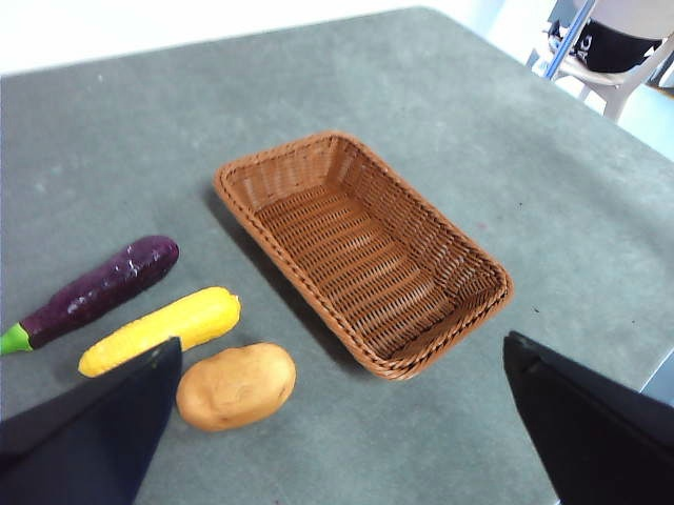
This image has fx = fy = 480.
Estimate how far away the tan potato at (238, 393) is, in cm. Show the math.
Actual size ≈ 5.9 cm
Edges: (223, 351), (249, 423)
Apparent size = √((249 − 223)² + (423 − 351)²) = 77 px
Depth = focal length × actual size ÷ apparent size = 480 × 5.9 ÷ 77 = 36.8 cm
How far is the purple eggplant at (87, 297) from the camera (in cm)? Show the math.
Actual size ≈ 3.8 cm
Edges: (76, 279), (99, 317)
Apparent size = √((99 − 76)² + (317 − 279)²) = 44 px
Depth = focal length × actual size ÷ apparent size = 480 × 3.8 ÷ 44 = 41.5 cm
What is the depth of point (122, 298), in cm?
43.9
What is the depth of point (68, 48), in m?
0.66
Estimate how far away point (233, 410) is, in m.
0.36
